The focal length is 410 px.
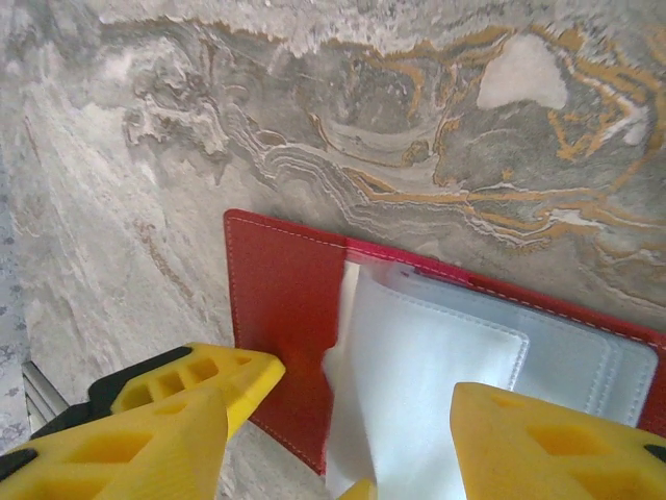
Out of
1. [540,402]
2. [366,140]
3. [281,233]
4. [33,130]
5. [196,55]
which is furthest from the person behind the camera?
[33,130]

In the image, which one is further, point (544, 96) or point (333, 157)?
point (333, 157)

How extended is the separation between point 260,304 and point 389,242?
0.071 m

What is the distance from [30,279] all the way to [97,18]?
1.048ft

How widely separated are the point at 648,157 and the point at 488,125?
0.036m

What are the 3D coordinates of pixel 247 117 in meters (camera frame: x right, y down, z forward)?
(-0.036, -0.056, 0.169)

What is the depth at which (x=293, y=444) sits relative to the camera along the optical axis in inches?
7.10

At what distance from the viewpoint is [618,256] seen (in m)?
0.093

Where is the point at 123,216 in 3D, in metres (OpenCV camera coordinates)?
(-0.137, -0.022, 0.262)

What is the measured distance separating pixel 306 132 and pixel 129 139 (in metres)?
0.145

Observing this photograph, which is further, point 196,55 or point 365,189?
point 196,55

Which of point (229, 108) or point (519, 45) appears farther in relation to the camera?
point (229, 108)

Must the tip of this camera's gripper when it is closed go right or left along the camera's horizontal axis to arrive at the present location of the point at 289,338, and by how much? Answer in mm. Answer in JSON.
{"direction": "left", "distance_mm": 19}

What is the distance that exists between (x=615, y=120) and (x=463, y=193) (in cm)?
3.8

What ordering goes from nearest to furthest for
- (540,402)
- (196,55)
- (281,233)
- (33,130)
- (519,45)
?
(540,402), (519,45), (281,233), (196,55), (33,130)

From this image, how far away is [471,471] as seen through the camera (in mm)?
82

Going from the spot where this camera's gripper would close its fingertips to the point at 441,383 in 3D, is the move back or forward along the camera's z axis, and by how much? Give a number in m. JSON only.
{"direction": "forward", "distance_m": 0.025}

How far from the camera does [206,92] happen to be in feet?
0.605

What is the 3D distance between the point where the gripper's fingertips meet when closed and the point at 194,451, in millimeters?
33

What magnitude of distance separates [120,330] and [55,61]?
7.99 inches

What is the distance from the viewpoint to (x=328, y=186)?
0.482 ft

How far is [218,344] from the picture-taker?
0.693 ft

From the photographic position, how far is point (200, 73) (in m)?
0.185

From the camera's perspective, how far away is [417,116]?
0.120 m

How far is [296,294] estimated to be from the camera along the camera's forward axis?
0.160m

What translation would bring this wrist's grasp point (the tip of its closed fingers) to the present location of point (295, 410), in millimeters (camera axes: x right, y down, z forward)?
(-18, 34, 81)

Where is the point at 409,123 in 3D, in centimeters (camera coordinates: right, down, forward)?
(2.3, -3.8, 12.2)
